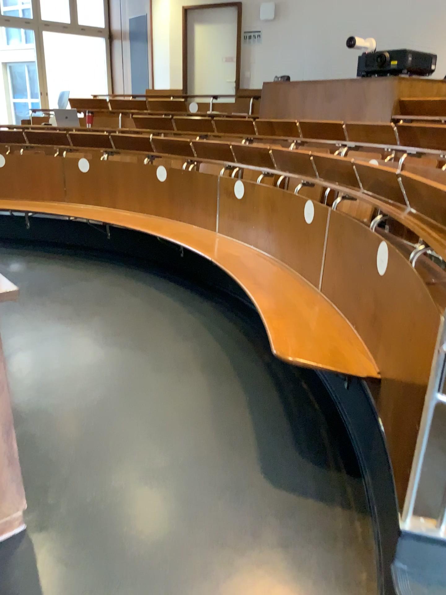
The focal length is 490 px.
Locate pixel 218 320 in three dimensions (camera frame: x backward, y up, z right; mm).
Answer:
(-3855, -232, -29)

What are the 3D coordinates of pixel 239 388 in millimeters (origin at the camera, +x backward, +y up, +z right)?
(-2895, -569, 101)

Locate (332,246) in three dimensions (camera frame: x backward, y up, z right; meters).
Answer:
(-2.79, 0.25, 0.62)

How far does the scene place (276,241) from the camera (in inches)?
138

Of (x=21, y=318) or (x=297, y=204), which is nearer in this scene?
(x=297, y=204)

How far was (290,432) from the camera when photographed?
8.18 ft

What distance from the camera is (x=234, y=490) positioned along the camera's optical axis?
2.09m

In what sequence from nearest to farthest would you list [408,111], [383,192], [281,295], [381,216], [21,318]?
1. [381,216]
2. [383,192]
3. [281,295]
4. [21,318]
5. [408,111]

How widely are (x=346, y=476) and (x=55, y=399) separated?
5.17ft

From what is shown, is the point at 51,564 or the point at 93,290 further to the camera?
the point at 93,290

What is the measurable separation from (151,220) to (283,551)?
336 cm

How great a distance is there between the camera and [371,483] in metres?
2.00

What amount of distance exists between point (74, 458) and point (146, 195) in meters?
3.20

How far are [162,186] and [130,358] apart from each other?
86.7 inches

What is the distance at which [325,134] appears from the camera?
4691 millimetres

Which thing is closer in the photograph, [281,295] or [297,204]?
[281,295]

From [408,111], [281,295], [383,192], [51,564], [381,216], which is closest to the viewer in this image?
[51,564]

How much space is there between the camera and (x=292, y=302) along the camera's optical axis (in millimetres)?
2902

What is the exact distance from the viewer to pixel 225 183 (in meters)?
4.12

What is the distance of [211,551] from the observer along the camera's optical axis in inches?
70.4

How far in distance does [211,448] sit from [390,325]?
1.04m

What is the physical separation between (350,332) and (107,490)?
135 centimetres

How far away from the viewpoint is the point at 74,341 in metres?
3.44
